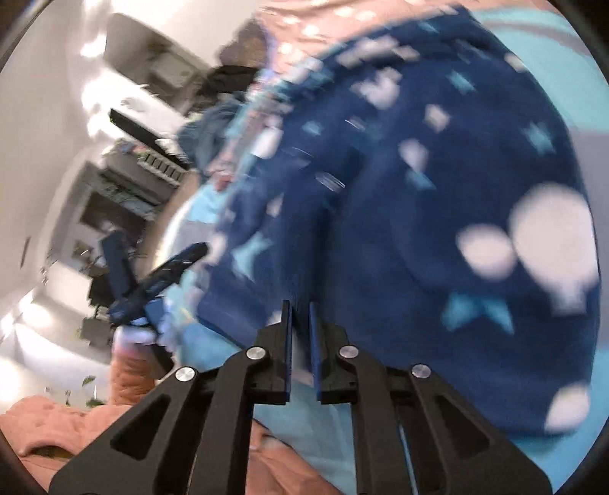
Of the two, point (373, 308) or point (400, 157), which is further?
point (400, 157)

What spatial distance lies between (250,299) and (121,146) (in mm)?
4661

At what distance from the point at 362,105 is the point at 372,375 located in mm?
259

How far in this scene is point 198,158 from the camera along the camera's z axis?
3.218 ft

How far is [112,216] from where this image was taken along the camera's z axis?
12.695 feet

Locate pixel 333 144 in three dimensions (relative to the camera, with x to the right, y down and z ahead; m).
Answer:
(0.032, -0.103, 0.219)

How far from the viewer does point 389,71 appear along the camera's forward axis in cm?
22.7

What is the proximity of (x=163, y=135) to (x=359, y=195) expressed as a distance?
359.5 cm

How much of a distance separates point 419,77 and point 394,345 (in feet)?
0.889

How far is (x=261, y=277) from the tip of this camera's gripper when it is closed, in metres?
0.075

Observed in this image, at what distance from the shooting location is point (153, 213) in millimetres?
4216

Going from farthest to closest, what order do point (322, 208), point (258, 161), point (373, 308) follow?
1. point (258, 161)
2. point (322, 208)
3. point (373, 308)

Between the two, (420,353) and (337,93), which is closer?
(420,353)

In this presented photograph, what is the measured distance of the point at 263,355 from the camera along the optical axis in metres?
0.076

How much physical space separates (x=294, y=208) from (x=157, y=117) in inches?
136.75

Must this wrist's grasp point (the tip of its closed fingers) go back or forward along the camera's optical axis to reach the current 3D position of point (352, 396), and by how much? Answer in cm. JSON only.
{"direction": "back", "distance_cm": 6.6}

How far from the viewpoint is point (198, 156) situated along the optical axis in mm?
977

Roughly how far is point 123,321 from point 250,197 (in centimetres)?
23.0

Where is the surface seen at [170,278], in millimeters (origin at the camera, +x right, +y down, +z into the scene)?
(-158, 38, 250)

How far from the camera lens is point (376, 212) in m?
0.155

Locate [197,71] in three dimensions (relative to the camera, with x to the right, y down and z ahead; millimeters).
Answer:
(-1723, -2910, 2762)

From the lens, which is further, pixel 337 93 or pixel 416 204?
pixel 337 93

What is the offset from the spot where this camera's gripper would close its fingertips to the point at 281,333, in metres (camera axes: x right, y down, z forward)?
(-0.010, 0.001, -0.033)

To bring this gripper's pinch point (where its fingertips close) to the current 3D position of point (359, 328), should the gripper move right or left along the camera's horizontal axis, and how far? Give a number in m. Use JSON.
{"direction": "right", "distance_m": 0.032}

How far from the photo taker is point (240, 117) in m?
0.905

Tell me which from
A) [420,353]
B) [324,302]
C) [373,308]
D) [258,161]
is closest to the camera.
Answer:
[420,353]

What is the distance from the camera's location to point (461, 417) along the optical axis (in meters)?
0.042
